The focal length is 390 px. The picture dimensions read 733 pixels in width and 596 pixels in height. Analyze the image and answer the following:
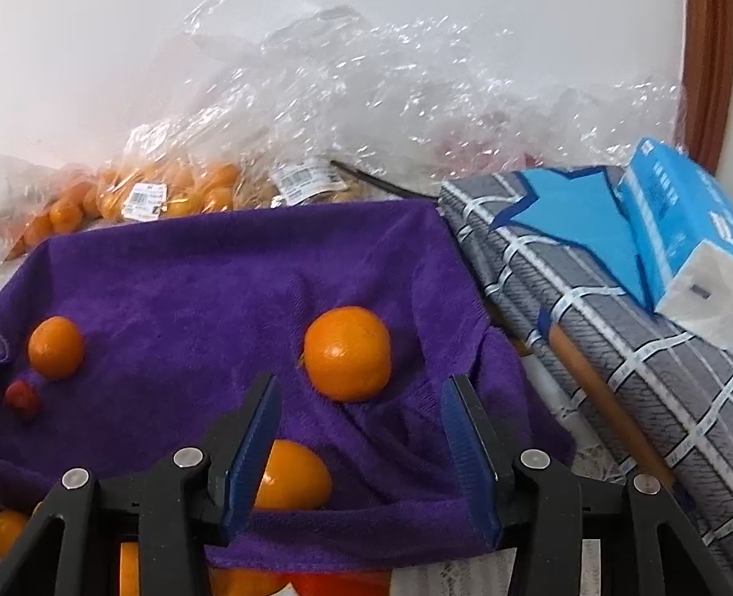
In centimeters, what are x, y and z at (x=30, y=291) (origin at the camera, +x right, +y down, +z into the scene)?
(-26.3, -0.2, 22.6)

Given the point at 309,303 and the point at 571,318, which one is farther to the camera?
the point at 309,303

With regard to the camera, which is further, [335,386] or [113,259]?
[113,259]

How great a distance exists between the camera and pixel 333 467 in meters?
0.15

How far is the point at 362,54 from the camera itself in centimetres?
32.1

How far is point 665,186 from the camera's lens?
0.19 meters

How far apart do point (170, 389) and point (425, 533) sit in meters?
0.15

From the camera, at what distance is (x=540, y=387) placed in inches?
7.38

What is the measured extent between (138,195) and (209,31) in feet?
0.62

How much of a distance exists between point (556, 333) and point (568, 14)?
14.91 inches

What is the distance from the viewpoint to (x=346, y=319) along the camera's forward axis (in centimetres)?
16.7

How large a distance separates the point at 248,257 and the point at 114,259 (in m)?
0.11

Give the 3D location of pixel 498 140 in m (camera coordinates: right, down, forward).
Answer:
(0.122, -0.143, 0.324)

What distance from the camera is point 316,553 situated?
0.371 feet

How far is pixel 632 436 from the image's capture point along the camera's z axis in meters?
0.13

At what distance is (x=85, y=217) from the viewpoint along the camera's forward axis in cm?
35.3

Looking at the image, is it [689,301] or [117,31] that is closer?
[689,301]
